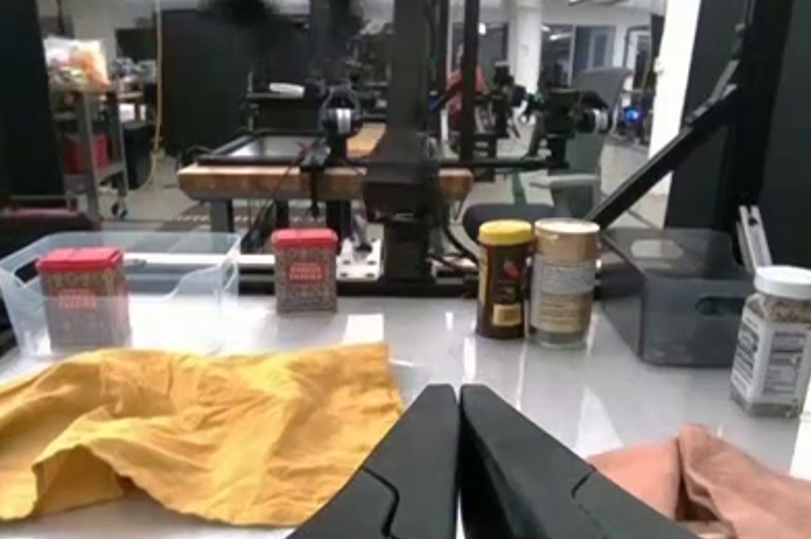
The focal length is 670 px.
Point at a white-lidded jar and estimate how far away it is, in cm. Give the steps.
Pixel: (780, 314)
Endpoints: (763, 414), (792, 268)
Span in pixels = sqrt((792 - 763)^2 + (414 - 268)^2) = 149 px
True span: about 11.2 cm
Depth = focal length * true span / span in pixels = 670 * 11.2 / 149 = 50.4 cm
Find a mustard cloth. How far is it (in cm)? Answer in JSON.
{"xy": [241, 434], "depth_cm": 45.6}
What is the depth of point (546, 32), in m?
4.068
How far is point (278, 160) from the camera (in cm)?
188.1
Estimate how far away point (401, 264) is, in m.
0.781
